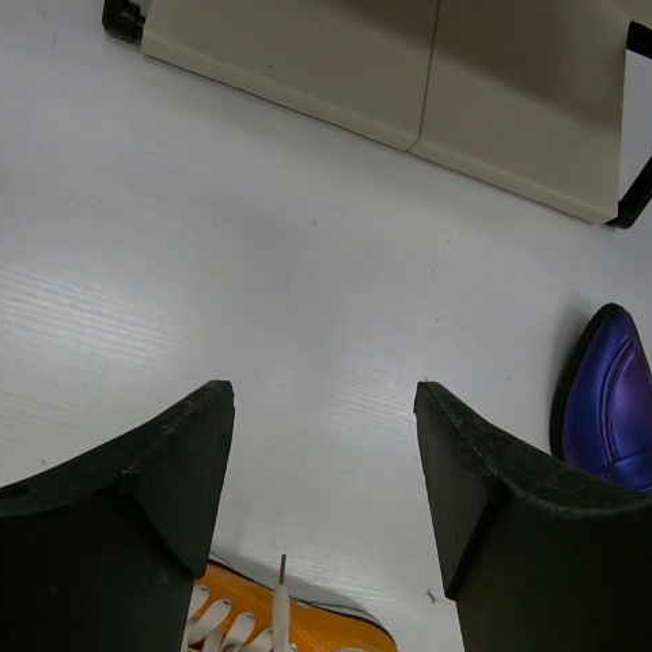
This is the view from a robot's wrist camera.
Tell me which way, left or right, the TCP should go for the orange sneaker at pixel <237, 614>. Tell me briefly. I'm going with left.
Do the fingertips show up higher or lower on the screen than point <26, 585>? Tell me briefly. The fingertips are higher in the photo.
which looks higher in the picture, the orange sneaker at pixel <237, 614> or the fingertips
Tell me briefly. The fingertips are higher in the picture.
